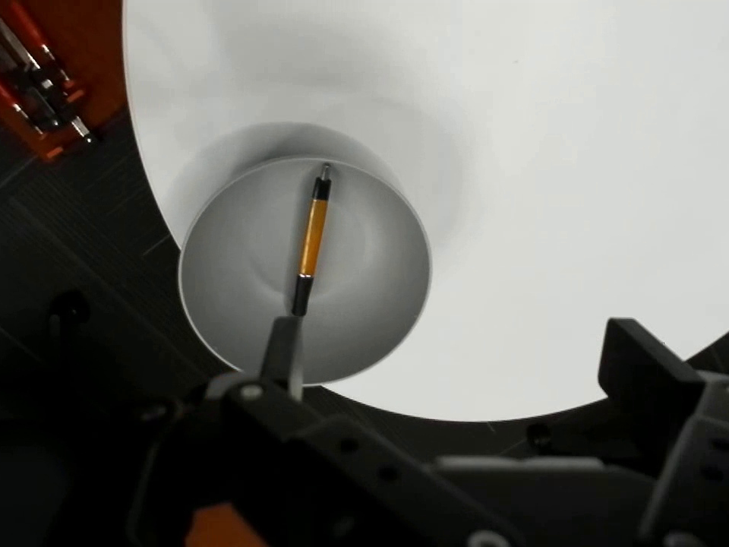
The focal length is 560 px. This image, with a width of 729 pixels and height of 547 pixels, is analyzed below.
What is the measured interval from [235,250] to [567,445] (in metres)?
1.484

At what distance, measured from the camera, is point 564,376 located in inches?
21.34

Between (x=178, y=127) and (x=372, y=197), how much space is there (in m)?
0.142

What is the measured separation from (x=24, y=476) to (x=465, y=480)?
96.2cm

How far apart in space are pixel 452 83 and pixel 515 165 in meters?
0.084

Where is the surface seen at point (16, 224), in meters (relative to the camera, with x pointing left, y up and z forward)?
(0.691, 0.097, 1.083)

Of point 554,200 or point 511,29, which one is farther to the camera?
point 554,200

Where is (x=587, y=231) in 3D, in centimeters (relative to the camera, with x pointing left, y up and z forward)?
(-18.6, 3.5, 47.3)

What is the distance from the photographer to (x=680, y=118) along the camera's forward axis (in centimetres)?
44.2

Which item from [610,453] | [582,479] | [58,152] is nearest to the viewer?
[582,479]

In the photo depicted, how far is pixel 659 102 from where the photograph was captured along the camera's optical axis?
43.2 cm

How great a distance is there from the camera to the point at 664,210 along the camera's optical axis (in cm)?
47.6

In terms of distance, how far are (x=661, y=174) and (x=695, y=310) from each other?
152 mm

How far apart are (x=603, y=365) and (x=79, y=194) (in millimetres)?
1131

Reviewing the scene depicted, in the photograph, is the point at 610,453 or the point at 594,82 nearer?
the point at 594,82

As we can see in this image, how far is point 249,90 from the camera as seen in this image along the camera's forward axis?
14.75 inches

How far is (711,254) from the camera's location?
50.5cm

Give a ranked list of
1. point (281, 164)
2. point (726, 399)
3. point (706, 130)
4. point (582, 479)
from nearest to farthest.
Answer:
point (582, 479), point (726, 399), point (281, 164), point (706, 130)

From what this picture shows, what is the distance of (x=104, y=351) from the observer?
48.58 inches

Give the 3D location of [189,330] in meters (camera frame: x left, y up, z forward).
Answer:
(0.401, -0.131, 1.260)

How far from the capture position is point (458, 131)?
1.364 ft

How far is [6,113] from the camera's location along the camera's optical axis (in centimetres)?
98.7

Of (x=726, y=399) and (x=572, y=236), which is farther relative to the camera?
(x=572, y=236)
